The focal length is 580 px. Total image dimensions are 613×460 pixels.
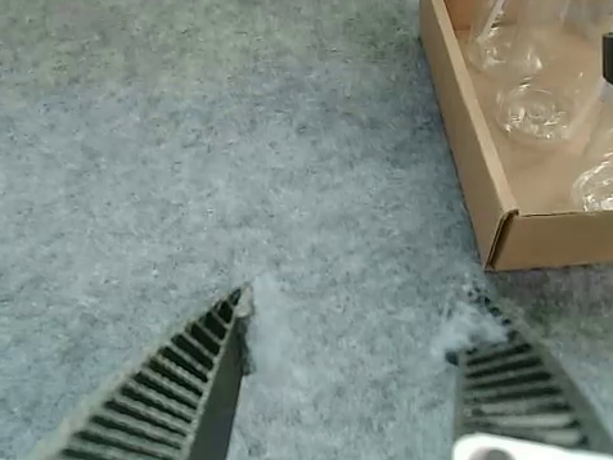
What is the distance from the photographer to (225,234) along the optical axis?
0.834 feet

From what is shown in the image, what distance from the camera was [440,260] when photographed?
0.785 ft

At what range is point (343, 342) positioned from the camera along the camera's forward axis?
223 mm

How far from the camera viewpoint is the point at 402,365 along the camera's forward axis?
217 mm

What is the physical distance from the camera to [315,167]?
0.270 meters

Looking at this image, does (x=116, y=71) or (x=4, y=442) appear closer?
(x=4, y=442)

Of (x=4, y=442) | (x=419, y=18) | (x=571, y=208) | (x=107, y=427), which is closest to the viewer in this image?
(x=107, y=427)

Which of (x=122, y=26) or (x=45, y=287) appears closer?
(x=45, y=287)

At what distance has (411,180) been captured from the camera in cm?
26.2

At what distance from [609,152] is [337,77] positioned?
0.433 ft

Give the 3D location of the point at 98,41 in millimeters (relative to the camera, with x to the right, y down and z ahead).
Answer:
(-122, -110, 334)

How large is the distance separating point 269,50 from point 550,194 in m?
0.164

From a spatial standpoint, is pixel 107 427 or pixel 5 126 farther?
pixel 5 126

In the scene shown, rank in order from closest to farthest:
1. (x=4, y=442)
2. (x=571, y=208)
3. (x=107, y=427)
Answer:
(x=107, y=427) → (x=4, y=442) → (x=571, y=208)

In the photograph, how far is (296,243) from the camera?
24.9 centimetres

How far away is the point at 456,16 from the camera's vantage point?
30.2 centimetres

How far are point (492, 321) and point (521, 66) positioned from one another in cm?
21.9

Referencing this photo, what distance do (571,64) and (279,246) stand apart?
0.566ft

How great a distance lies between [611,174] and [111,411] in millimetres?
235

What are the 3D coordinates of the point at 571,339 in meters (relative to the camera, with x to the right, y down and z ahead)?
(0.096, 0.040, 0.218)

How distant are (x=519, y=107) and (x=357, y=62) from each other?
8.5 cm

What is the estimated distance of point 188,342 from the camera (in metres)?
0.110

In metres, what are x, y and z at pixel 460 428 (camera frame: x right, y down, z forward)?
(0.023, 0.030, 0.089)
